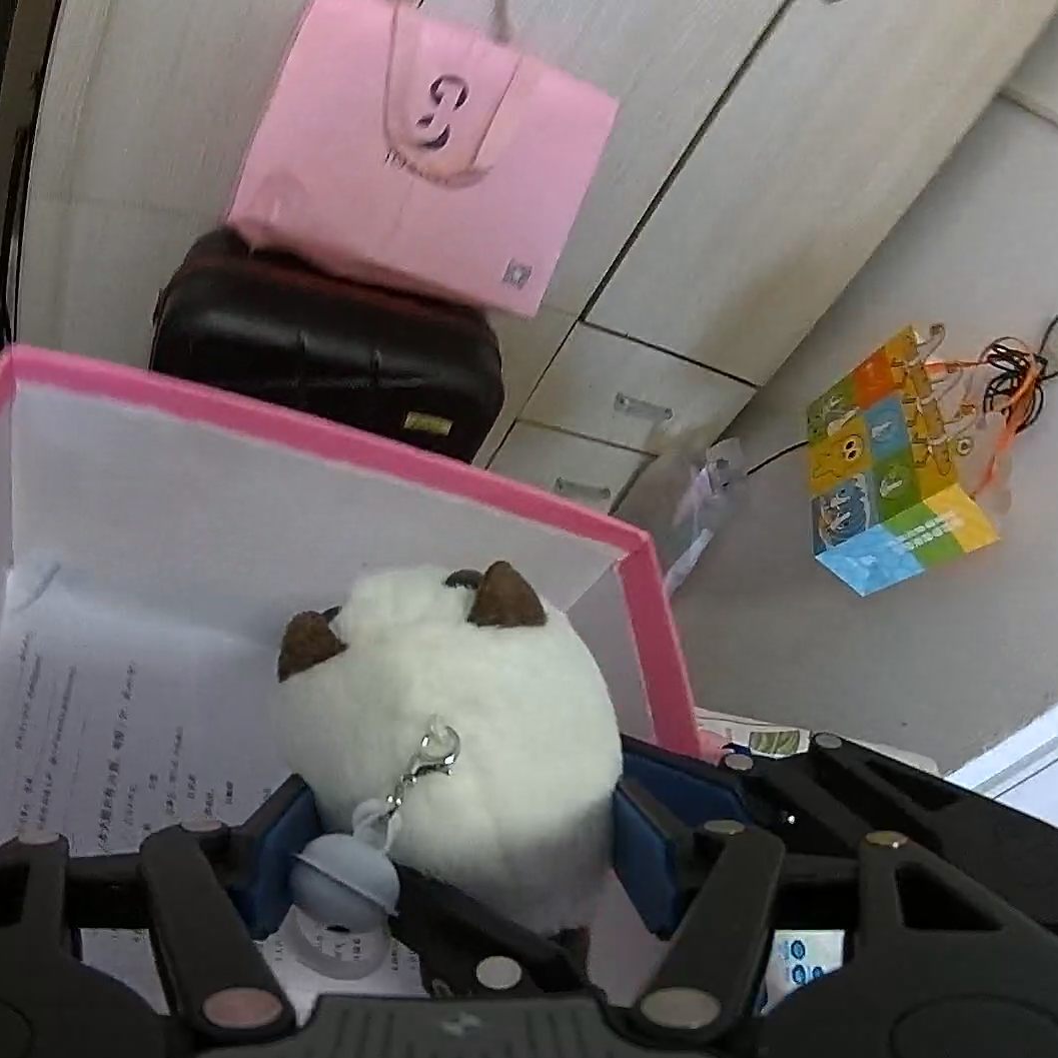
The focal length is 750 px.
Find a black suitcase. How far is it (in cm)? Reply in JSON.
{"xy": [338, 341], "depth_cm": 65.4}
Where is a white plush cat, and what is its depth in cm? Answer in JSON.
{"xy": [458, 722], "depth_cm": 12.8}
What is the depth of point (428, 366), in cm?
69.3
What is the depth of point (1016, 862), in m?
0.119
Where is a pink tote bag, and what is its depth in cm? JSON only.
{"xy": [428, 151], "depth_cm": 59.0}
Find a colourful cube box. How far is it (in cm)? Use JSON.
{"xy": [899, 461], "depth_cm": 69.1}
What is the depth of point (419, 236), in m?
0.633
